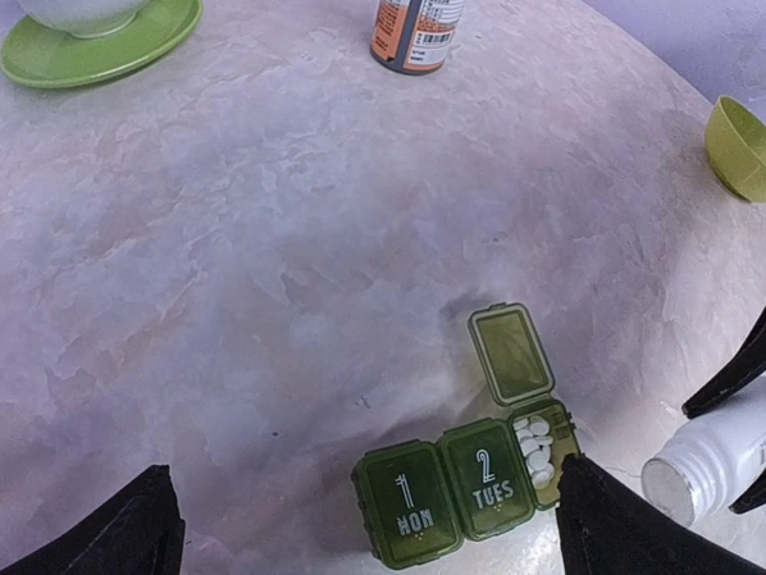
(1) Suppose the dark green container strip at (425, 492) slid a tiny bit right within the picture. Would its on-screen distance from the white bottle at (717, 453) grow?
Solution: no
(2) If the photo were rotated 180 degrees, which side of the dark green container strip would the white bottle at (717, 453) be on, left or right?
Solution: left
